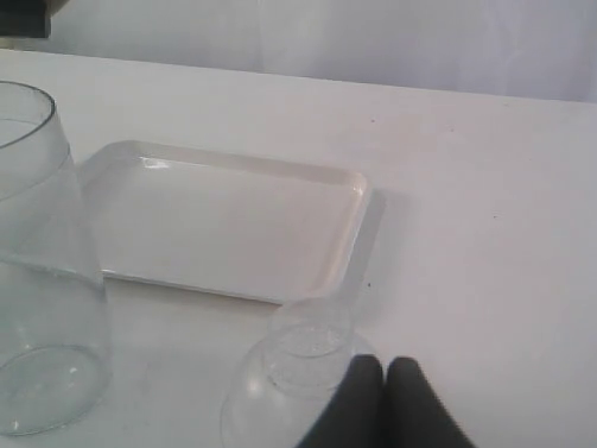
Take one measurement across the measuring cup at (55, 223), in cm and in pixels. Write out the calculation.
Actual size ≈ 15.7 cm
Opposite edges: (55, 111), (55, 428)
Size in the image = 428 − 111 = 317 px
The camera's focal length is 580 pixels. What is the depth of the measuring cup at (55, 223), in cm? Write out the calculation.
Depth = focal length × actual size / size in the image = 580 × 15.7 / 317 = 28.7 cm
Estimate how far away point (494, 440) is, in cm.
31.1
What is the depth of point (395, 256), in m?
0.437
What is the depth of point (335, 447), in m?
0.082
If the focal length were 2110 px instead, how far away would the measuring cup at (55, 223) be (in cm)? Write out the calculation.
Depth = focal length × actual size / size in the image = 2110 × 15.7 / 317 = 104.5 cm
